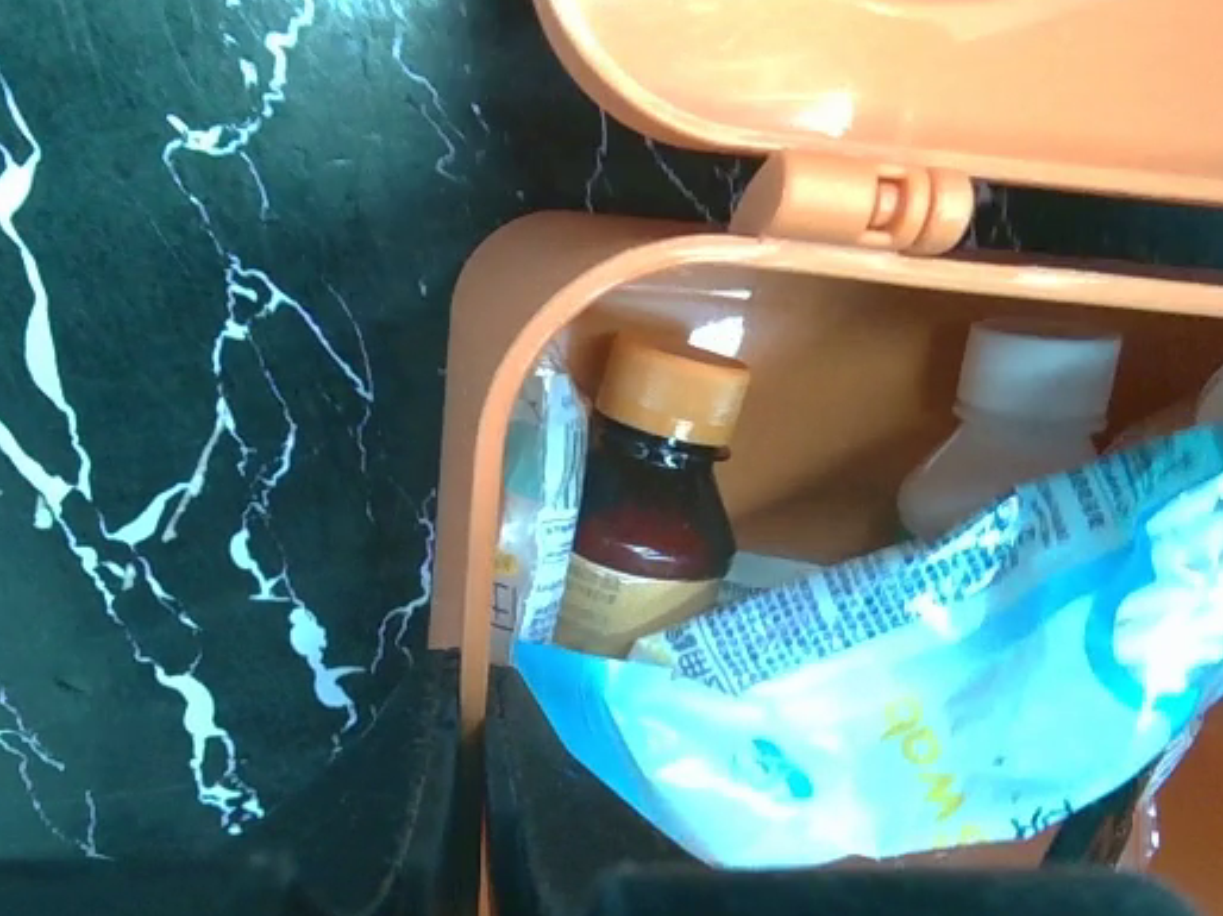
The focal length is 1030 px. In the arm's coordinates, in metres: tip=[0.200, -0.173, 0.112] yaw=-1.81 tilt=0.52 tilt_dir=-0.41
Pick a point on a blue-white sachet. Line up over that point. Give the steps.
Blue-white sachet: at (1019, 669)
Spot straight below the gripper: (434, 486)
Gap right in the picture: about 0.090 m
Gap up in the picture: about -0.005 m
Picture right, in the arm's axes = (cos(yaw), sin(yaw)) = (cos(-1.81), sin(-1.81)) = (-0.237, -0.972)
Picture up, in the arm's axes = (-sin(yaw), cos(yaw)) = (0.972, -0.237)
Move = gap right * picture right + gap up * picture up = 0.090 * (-0.237, -0.972) + (-0.005) * (0.972, -0.237) = (-0.026, -0.086) m
Target = tip + move = (0.200, -0.173) + (-0.026, -0.086) = (0.174, -0.259) m
Length of the move = sqrt((-0.026)^2 + (-0.086)^2) = 0.090 m
Lined up to begin with (within 0.02 m)? 0.090 >= 0.02, so no
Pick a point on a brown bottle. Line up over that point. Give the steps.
Brown bottle: at (655, 488)
Spot straight below the gripper: (434, 486)
Gap right in the picture: about 0.036 m
Gap up in the picture: about 0.017 m
Picture right, in the arm's axes = (cos(yaw), sin(yaw)) = (cos(-1.81), sin(-1.81)) = (-0.237, -0.972)
Picture up, in the arm's axes = (-sin(yaw), cos(yaw)) = (0.972, -0.237)
Move = gap right * picture right + gap up * picture up = 0.036 * (-0.237, -0.972) + 0.017 * (0.972, -0.237) = (0.008, -0.039) m
Target = tip + move = (0.200, -0.173) + (0.008, -0.039) = (0.208, -0.212) m
Length of the move = sqrt(0.008^2 + (-0.039)^2) = 0.040 m
Lined up to begin with (within 0.02 m)? 0.040 >= 0.02, so no
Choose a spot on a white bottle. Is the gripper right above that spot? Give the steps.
White bottle: at (1007, 434)
Spot straight below the gripper: (434, 486)
Gap right in the picture: about 0.113 m
Gap up in the picture: about 0.020 m
Picture right, in the arm's axes = (cos(yaw), sin(yaw)) = (cos(-1.81), sin(-1.81)) = (-0.237, -0.972)
Picture up, in the arm's axes = (-sin(yaw), cos(yaw)) = (0.972, -0.237)
Move = gap right * picture right + gap up * picture up = 0.113 * (-0.237, -0.972) + 0.020 * (0.972, -0.237) = (-0.007, -0.115) m
Target = tip + move = (0.200, -0.173) + (-0.007, -0.115) = (0.193, -0.288) m
Length of the move = sqrt((-0.007)^2 + (-0.115)^2) = 0.115 m
Lined up (within 0.02 m)? 0.115 >= 0.02, so no
